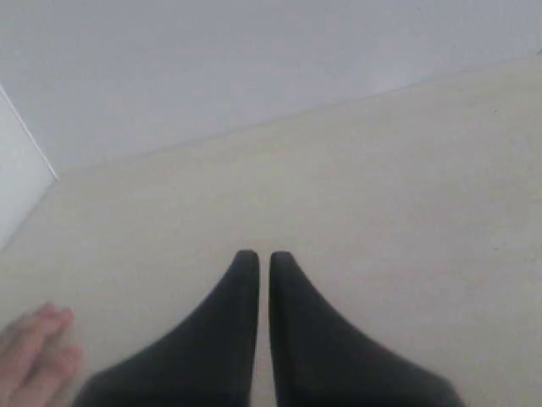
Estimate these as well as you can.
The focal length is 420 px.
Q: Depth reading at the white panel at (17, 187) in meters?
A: Close to 0.627 m.
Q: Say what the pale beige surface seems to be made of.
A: It looks like it could be light wood or a wood-like laminate, though the blur makes it hard to be certain.
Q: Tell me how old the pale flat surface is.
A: I can't tell its age from a photo.
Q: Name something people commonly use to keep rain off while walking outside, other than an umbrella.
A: People often wear a hooded raincoat.
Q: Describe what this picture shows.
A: A dark two-fingered gripper points toward an empty pale beige surface with whitish areas beyond it, and part of a person's hand shows at the lower left.
